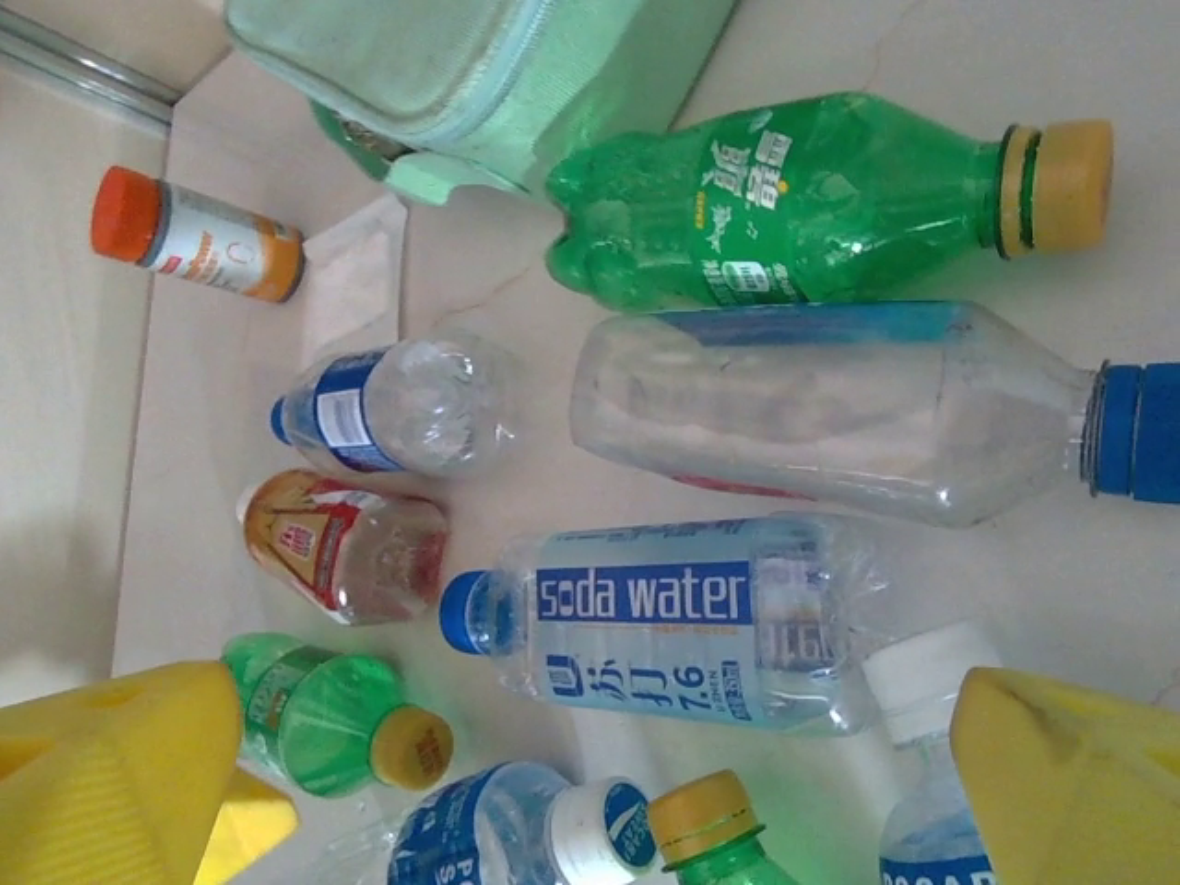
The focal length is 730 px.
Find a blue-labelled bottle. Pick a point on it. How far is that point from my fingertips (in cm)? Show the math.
Where the fingertips would meet: at (596, 701), depth ≈ 9.4 cm
Blue-labelled bottle: at (710, 622), depth ≈ 18.6 cm
Forward = object depth − fingertip depth = 18.6 − 9.4 = 9.2 cm
Right of the fingertips ≈ 3.1 cm
Down from the fingertips ≈ 1.2 cm
Straight-line distance = √(forward² + right² + down²) = √(9.2² + 3.1² + 1.2²) = 9.8 cm
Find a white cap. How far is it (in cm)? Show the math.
Pixel: (915, 673)
Edge pixels: (879, 704), (996, 655)
Size in pixels = √((996 − 879)² + (704 − 655)²) = 127 px
True size ≈ 2.9 cm
Depth = focal length × true size / size in pixels = 730 × 2.9 / 127 = 16.7 cm
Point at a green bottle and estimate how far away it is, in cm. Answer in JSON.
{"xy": [707, 828], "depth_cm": 19.5}
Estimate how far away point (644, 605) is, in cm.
20.0
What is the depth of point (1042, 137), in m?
0.165
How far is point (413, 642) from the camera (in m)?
0.349
